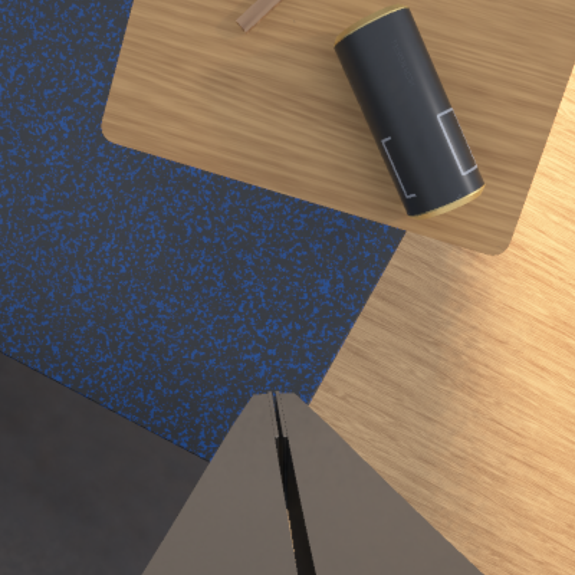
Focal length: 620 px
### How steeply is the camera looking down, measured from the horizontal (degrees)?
roughly 80 deg

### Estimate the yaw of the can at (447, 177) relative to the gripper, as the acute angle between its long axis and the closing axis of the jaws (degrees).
roughly 67 deg

